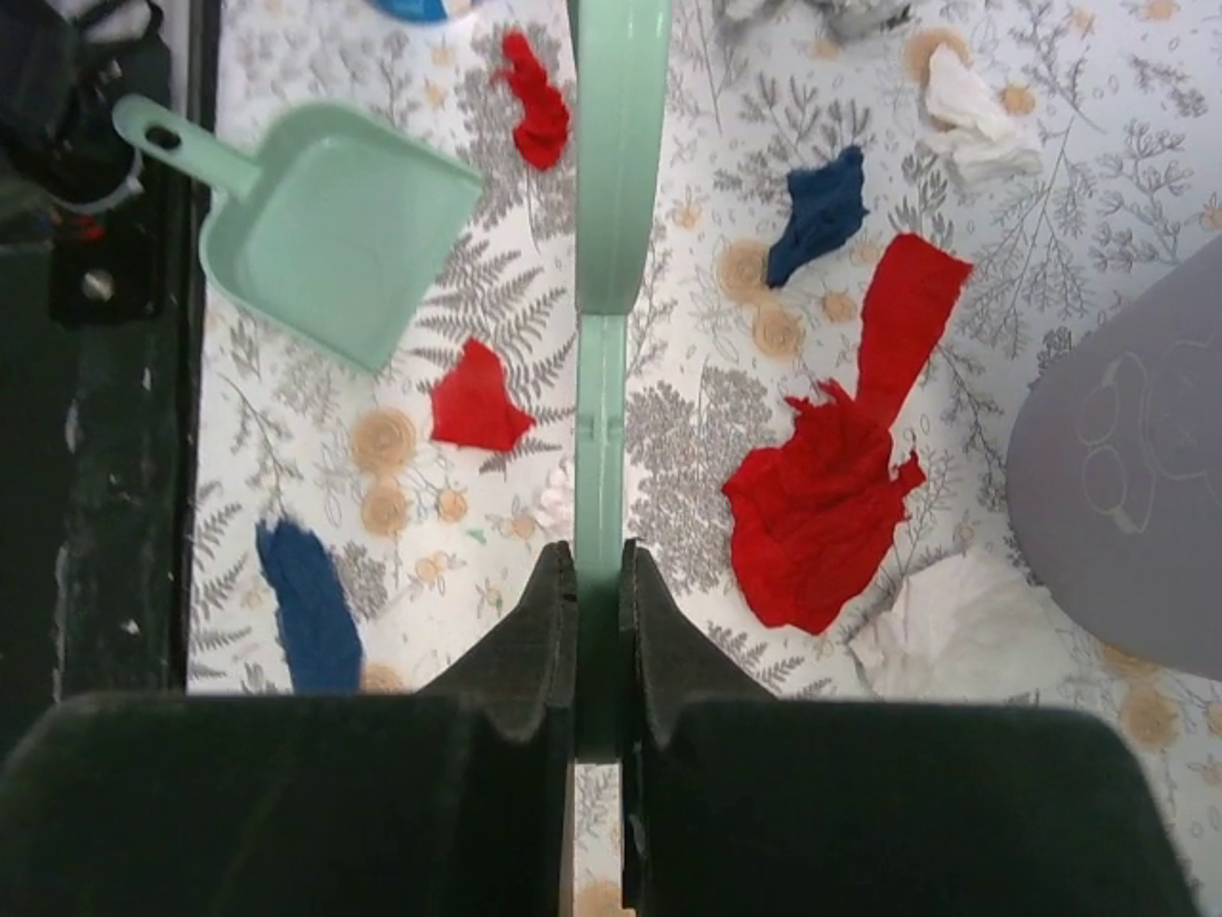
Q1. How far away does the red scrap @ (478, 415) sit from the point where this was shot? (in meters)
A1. 0.434 m.

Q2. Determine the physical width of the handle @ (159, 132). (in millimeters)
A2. 28 mm.

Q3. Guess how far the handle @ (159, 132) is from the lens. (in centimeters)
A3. 45.1 cm.

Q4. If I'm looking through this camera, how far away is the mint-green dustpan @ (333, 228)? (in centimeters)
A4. 46.5 cm.

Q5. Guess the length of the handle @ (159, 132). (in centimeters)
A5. 8.8 cm.

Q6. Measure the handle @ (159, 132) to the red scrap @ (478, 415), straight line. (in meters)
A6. 0.264 m.

